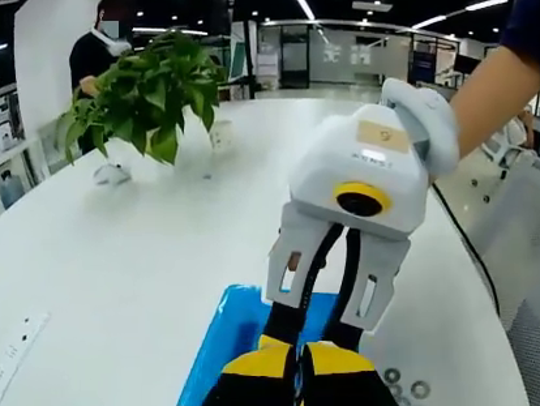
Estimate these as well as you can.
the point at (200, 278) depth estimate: 33.2 cm
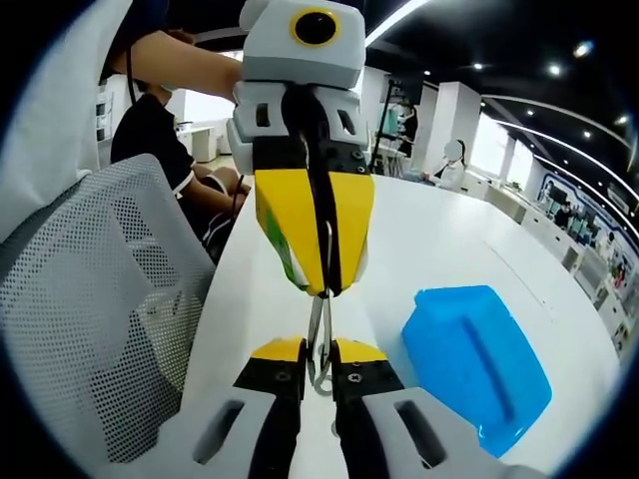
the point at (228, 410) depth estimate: 4.3 cm
